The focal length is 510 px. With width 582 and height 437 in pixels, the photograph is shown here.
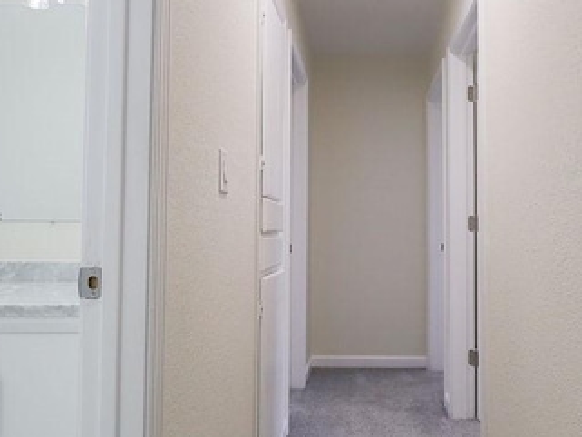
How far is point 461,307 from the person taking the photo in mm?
2716

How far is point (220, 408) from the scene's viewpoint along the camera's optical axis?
1458 millimetres

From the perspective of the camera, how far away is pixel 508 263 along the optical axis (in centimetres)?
162

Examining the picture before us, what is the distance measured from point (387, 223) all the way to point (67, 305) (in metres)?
2.82

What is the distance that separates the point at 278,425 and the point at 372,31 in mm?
2587

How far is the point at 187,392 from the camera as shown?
120 cm

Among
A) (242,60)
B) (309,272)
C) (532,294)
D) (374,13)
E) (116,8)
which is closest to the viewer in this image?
(116,8)

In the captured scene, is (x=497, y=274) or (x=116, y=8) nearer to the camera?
(x=116, y=8)

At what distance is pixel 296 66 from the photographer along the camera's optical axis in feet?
10.3

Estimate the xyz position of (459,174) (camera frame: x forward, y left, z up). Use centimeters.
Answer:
(275, -95, 24)

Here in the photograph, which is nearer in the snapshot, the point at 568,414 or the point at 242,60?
the point at 568,414

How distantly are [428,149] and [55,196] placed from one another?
264cm

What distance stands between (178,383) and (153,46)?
0.69 meters

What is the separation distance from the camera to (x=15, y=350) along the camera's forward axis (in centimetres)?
145

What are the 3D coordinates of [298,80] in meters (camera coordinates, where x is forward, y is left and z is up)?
(3.39, -0.07, 0.90)

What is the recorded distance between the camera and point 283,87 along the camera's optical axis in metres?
2.49

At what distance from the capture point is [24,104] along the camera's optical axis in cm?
204

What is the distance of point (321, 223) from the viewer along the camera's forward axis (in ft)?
13.0

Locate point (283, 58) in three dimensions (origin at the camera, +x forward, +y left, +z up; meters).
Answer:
(2.52, 0.02, 0.77)

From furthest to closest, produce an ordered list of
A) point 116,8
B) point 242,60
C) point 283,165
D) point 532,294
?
point 283,165, point 242,60, point 532,294, point 116,8

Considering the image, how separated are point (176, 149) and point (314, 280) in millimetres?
2922

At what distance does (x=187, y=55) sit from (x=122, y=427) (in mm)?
779

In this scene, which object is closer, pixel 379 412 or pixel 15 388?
pixel 15 388
